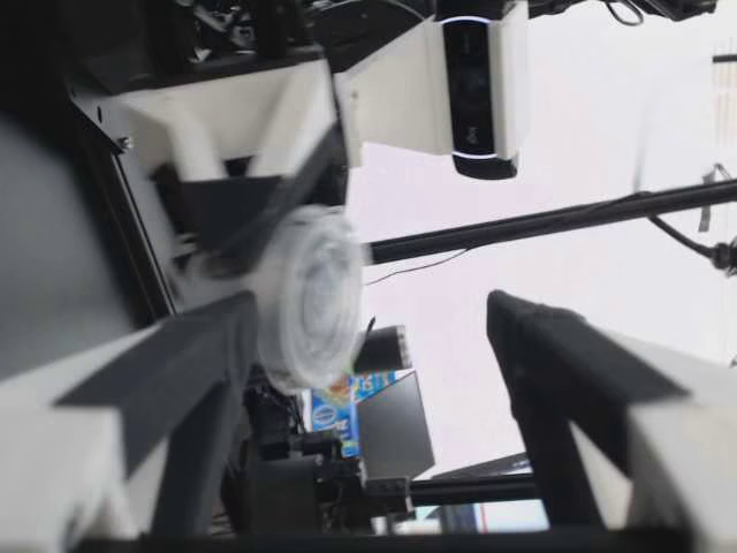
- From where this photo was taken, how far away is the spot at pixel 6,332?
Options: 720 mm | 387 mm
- 387 mm
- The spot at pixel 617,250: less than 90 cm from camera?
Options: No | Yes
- No
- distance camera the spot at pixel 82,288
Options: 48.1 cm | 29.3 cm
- 48.1 cm
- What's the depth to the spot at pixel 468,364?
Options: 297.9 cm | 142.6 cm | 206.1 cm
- 206.1 cm
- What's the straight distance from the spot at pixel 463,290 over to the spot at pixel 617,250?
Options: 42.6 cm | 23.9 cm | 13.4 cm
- 42.6 cm
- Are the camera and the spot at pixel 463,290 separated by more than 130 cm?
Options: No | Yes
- Yes
